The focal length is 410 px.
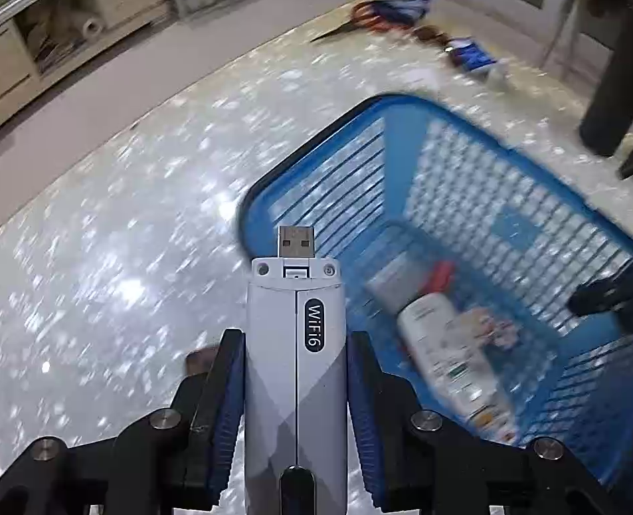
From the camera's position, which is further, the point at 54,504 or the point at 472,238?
the point at 472,238

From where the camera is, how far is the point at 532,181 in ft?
0.88

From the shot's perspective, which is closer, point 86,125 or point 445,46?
point 445,46

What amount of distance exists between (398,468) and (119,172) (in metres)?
0.47

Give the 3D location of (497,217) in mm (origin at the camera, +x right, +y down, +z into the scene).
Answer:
(151, -32, 314)

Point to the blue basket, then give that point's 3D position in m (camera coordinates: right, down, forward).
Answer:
[450, 144], at (0.107, -0.088, 0.303)

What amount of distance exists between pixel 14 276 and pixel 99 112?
1032 millimetres

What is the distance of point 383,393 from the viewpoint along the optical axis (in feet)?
0.30

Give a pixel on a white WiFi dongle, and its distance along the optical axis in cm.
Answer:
(295, 396), 10.8 cm

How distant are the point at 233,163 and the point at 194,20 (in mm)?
1401

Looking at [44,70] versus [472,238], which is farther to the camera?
[44,70]

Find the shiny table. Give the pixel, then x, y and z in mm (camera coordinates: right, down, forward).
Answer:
(58, 302), at (-268, 50, 362)

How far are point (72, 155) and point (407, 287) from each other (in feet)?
3.87

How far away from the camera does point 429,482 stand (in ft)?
0.21

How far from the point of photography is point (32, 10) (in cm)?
110.3

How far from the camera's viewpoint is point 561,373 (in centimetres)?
30.8

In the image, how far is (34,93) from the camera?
1199mm

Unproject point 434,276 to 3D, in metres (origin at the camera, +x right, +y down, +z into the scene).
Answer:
(0.100, 0.016, 0.339)

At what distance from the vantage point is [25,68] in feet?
3.62

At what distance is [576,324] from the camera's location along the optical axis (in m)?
0.30
